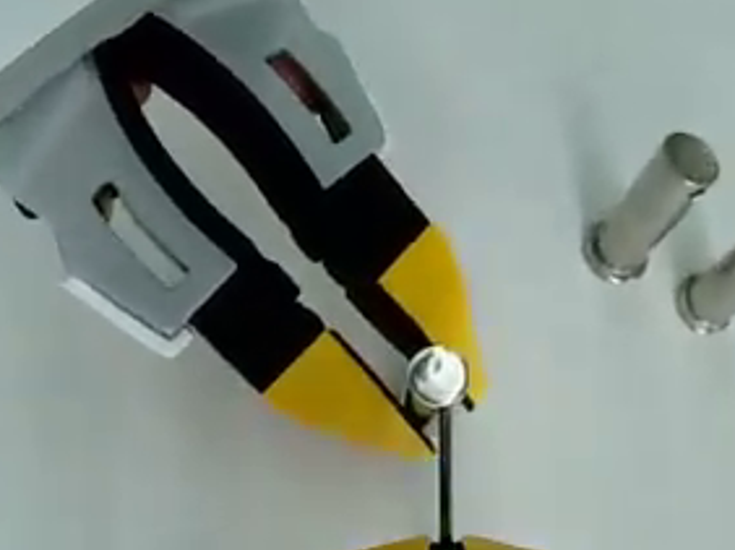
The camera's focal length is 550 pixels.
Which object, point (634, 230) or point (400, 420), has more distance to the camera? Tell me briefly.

Point (634, 230), by depth.

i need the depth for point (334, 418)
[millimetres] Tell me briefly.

121 mm or so.

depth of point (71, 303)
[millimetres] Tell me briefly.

The depth is 191 mm.

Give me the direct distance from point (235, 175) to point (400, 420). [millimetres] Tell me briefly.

That's roughly 129 mm.

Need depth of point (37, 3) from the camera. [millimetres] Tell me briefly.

Looks like 70 mm.

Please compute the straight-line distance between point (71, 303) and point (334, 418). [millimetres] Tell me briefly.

Roughly 130 mm in a straight line.

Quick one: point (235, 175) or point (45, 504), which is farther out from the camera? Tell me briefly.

That would be point (235, 175).

